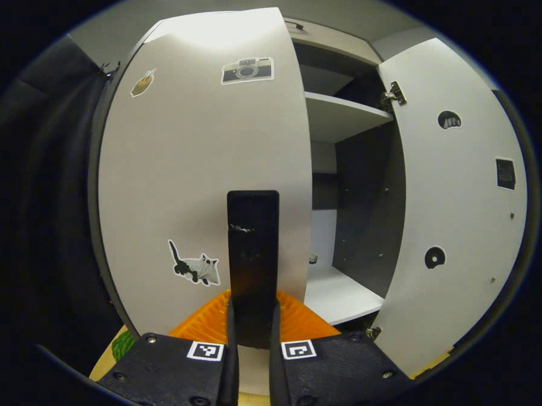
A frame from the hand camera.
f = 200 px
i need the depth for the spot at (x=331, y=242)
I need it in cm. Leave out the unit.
61.5

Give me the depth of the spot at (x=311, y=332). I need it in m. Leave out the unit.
0.076

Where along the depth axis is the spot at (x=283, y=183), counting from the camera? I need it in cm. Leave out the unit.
14.6

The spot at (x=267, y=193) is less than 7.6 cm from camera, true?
No.

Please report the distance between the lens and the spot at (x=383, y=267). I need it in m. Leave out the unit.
0.361

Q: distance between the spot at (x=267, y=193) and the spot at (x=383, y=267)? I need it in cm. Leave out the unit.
40.3

